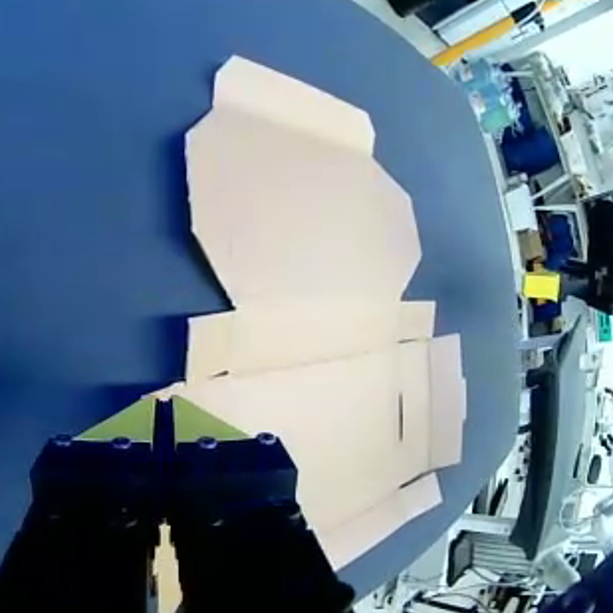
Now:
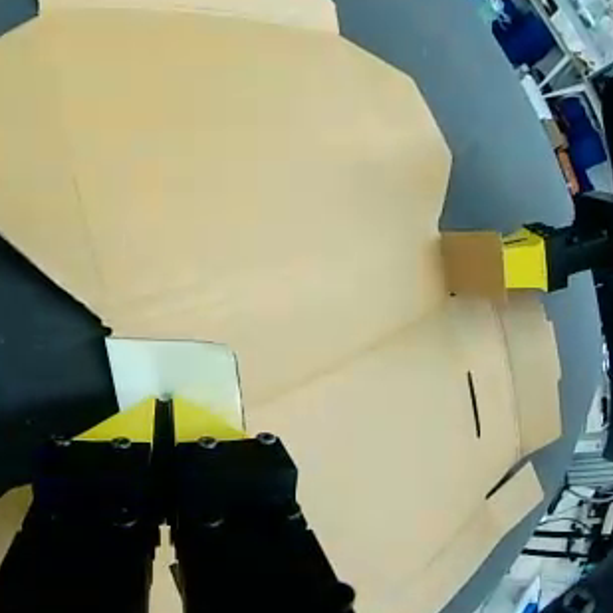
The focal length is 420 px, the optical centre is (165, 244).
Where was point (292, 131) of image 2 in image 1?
[331, 220]
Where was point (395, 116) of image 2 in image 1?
[392, 220]
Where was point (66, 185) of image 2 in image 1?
[224, 225]
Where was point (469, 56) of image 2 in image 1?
[461, 178]
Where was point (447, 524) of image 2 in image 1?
[372, 492]
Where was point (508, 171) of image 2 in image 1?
[464, 272]
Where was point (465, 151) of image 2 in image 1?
[435, 252]
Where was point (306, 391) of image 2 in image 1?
[310, 367]
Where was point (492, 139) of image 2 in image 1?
[458, 247]
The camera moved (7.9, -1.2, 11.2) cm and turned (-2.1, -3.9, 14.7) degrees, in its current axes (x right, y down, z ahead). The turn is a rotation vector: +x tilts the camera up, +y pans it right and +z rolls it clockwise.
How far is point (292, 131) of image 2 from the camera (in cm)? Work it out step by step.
Same point in image 1: (331, 220)
Lens distortion: too large to triangulate
Estimated depth ~ 18.1 cm
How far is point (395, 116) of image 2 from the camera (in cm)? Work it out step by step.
Same point in image 1: (392, 220)
Lens distortion: too large to triangulate
Estimated depth ~ 21.5 cm
